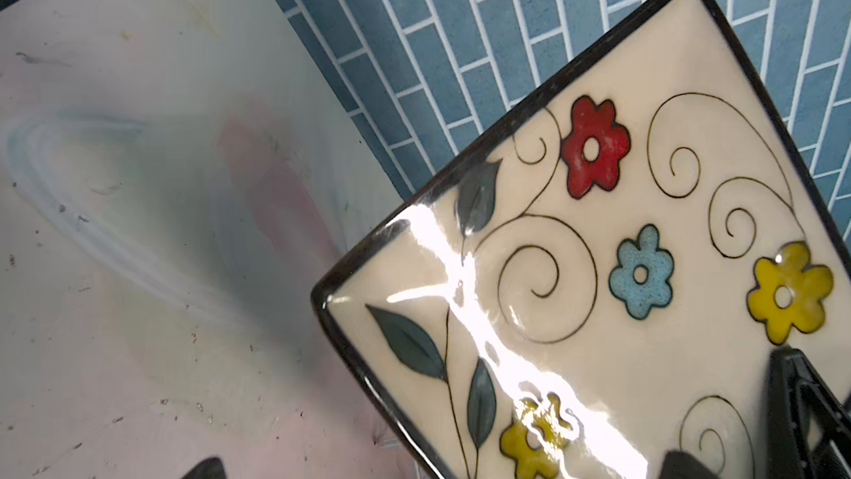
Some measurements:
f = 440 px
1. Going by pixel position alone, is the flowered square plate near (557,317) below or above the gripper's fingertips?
In the picture, the flowered square plate near (557,317) is above the gripper's fingertips.
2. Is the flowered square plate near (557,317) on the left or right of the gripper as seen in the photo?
Right, I think.
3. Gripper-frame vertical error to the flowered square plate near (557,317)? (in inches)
The gripper should go 0.9 inches down.
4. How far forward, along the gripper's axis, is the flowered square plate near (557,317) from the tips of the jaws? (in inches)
About 3.0 inches.
